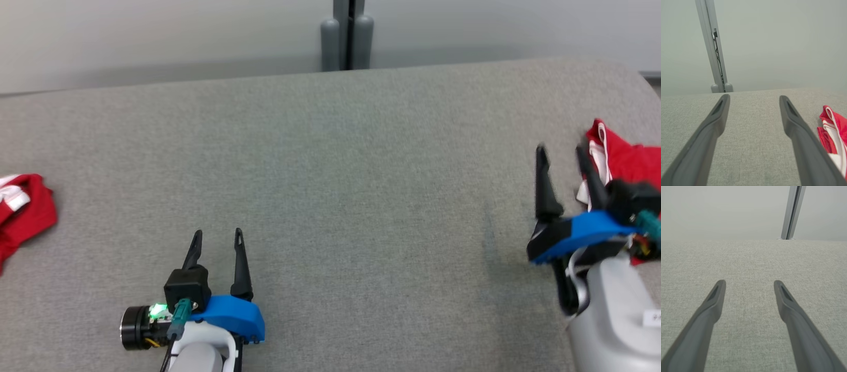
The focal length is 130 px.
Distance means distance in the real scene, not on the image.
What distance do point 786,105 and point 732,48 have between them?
1.715ft

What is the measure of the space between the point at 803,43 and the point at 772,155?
20.17 inches

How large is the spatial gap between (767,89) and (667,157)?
1.741ft

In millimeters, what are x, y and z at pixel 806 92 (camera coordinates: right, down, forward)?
(148, -2, 356)

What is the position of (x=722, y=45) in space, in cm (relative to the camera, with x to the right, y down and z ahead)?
(-13.9, -20.7, 55.1)

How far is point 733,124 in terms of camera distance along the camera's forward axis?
9.84 inches

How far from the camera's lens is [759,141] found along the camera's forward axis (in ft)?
0.70

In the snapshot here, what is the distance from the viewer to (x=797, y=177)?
166 mm

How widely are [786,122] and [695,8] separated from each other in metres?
0.57

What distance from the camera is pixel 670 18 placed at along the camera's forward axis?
1.585 ft

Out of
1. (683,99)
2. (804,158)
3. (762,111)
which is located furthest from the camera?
(683,99)

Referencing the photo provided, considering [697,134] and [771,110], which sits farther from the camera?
[771,110]

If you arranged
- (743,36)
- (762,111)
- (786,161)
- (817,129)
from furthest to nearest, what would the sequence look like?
(743,36)
(762,111)
(817,129)
(786,161)

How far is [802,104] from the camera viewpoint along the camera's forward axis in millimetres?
300

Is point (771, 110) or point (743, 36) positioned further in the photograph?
point (743, 36)

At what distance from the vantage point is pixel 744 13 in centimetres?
48.8

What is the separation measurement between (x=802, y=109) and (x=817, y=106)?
4.0 centimetres

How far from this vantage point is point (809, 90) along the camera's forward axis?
37.0 cm

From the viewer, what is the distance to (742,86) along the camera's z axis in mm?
659

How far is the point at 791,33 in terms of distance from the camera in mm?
527

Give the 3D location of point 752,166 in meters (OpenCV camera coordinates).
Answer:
(-0.003, 0.105, 0.180)

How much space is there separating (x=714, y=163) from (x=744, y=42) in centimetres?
48.4
